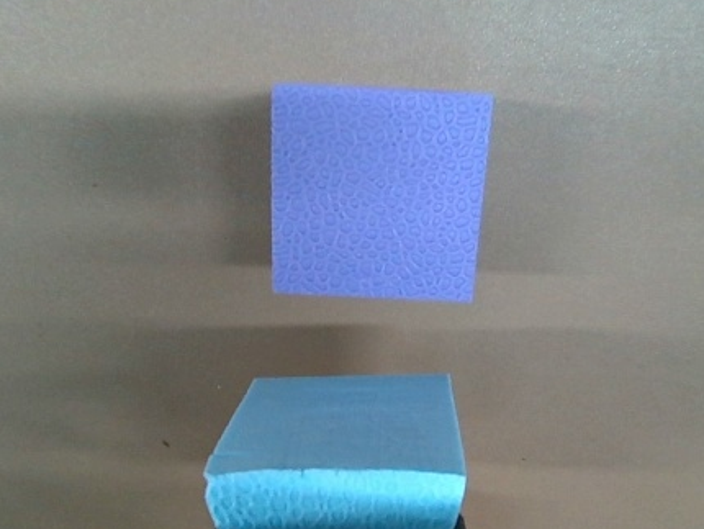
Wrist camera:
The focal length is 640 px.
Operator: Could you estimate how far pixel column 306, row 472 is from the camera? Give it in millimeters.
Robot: 129 millimetres
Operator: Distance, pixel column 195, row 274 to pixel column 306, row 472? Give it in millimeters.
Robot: 140 millimetres
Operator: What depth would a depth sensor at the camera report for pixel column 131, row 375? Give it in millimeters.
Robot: 268 millimetres
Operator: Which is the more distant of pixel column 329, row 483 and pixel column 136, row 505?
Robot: pixel column 136, row 505
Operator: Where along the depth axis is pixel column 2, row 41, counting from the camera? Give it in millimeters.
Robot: 234 millimetres
